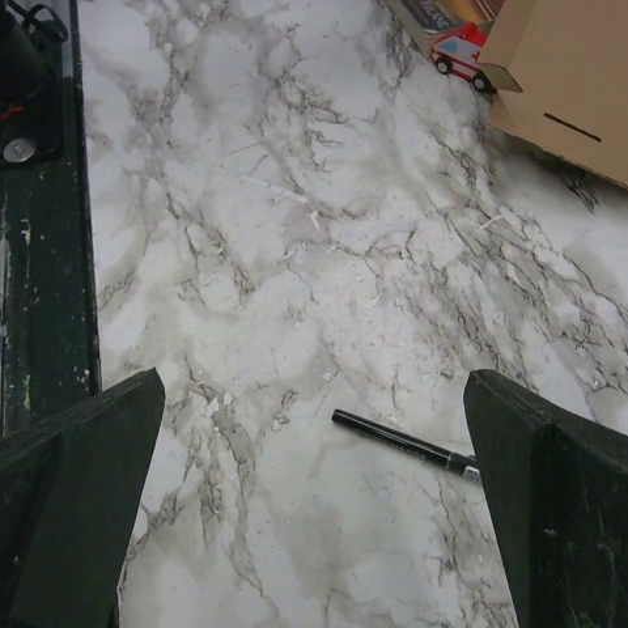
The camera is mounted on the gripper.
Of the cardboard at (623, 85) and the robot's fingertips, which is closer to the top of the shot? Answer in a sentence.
The cardboard at (623, 85) is closer to the top edge than the robot's fingertips.
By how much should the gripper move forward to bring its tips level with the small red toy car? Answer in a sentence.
The forward offset of the small red toy car from the gripper's fingertips along the gripper's axis is 36.8 cm.
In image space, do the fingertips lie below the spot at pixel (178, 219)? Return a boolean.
True.
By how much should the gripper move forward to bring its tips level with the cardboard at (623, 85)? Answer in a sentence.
The forward offset of the cardboard at (623, 85) from the gripper's fingertips along the gripper's axis is 33.8 cm.
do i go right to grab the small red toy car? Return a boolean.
true
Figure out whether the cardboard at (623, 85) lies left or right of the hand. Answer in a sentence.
The side of the gripper that the cardboard at (623, 85) is on is the right.
